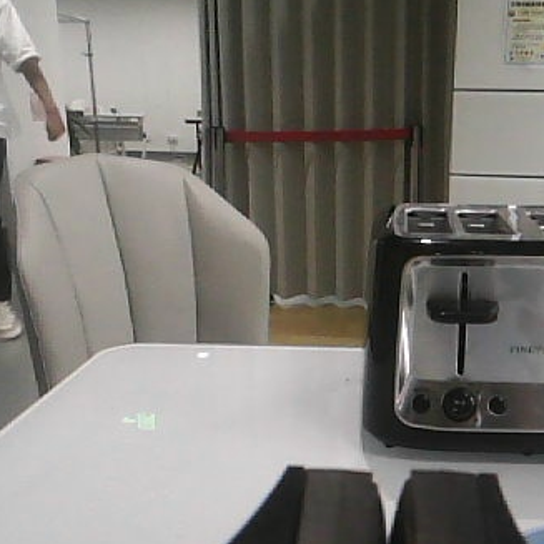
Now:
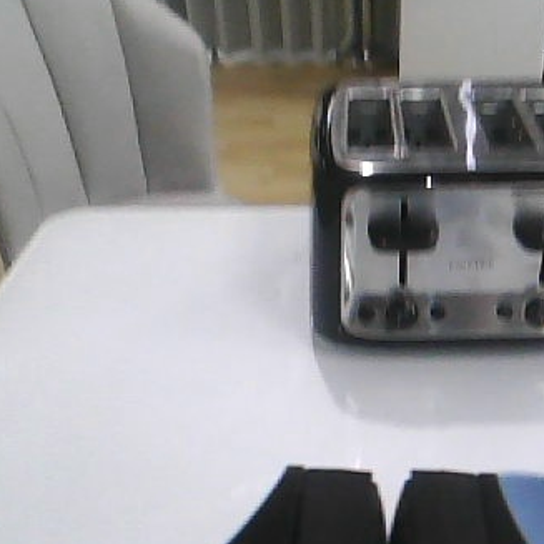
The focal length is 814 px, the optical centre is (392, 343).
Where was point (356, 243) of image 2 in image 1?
[414, 322]
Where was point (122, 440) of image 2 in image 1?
[149, 512]
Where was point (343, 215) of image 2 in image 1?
[402, 292]
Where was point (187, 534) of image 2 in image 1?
out of view
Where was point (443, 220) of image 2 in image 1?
[503, 297]
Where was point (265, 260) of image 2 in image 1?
[314, 380]
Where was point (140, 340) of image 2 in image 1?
[180, 434]
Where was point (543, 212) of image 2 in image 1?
out of view
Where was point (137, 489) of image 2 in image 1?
out of view
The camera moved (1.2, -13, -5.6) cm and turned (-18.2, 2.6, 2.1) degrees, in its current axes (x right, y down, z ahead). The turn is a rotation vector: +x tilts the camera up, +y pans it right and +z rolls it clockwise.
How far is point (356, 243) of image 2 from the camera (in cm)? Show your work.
Same point in image 1: (414, 322)
Lens distortion: small
Corrected for the turn = (414, 322) rotated by (18.2, -2.6, -2.1) degrees = (371, 52)
Parallax in y = 52 - 243 = -191 px
Pixels from centre = 52 - 343 = -291 px
Depth = (focal length * move down - pixels from centre * move ahead) / parallax = (814 * (-13) - (-291) * (-5.6)) / (-191) = (-10582 - 1629.6) / (-191) = -12211.6 / (-191) = 63.9 cm
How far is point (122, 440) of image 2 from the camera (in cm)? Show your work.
Same point in image 1: (149, 512)
Lens distortion: small
Corrected for the turn = (149, 512) rotated by (18.2, -2.6, -2.1) degrees = (114, 261)
Parallax in y = 261 - 440 = -179 px
Pixels from centre = 261 - 343 = -82 px
Depth = (focal length * move down - pixels from centre * move ahead) / parallax = (814 * (-13) - (-82) * (-5.6)) / (-179) = (-10582 - 459.2) / (-179) = -11041.2 / (-179) = 61.7 cm
